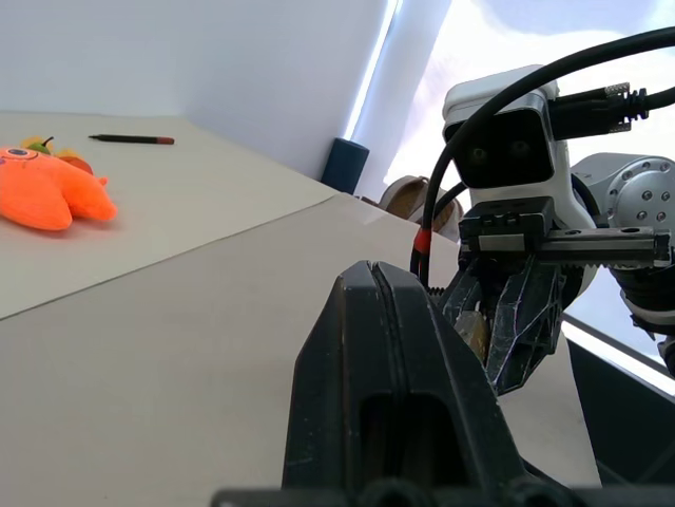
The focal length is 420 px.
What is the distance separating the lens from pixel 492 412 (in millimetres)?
61

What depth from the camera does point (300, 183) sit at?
729mm

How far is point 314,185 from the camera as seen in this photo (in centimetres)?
74.5

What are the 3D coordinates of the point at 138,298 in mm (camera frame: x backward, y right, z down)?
(-308, -148, 34)

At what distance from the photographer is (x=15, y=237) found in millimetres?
326

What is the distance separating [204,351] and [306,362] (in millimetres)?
236

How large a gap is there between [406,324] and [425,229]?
0.488 feet

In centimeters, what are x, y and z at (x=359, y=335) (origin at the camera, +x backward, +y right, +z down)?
(-6.6, 0.3, 1.3)

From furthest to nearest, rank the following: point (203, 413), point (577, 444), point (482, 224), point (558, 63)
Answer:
point (577, 444), point (203, 413), point (482, 224), point (558, 63)

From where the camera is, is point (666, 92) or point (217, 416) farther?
point (217, 416)

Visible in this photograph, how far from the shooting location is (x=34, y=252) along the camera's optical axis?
31.6cm

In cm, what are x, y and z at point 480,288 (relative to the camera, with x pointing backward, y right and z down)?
(-16.7, 5.8, 1.4)

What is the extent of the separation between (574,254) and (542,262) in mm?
12

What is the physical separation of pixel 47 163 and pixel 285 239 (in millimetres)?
242

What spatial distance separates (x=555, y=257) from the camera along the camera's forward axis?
0.547 ft

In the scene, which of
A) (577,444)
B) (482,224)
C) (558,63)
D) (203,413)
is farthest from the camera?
(577,444)

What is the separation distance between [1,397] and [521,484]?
0.818ft

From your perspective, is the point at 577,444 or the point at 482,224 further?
the point at 577,444

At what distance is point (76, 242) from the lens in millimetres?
346

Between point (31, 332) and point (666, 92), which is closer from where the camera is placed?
point (666, 92)

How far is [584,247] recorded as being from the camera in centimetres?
15.9

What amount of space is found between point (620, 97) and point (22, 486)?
0.283 metres

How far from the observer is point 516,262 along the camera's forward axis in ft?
0.570
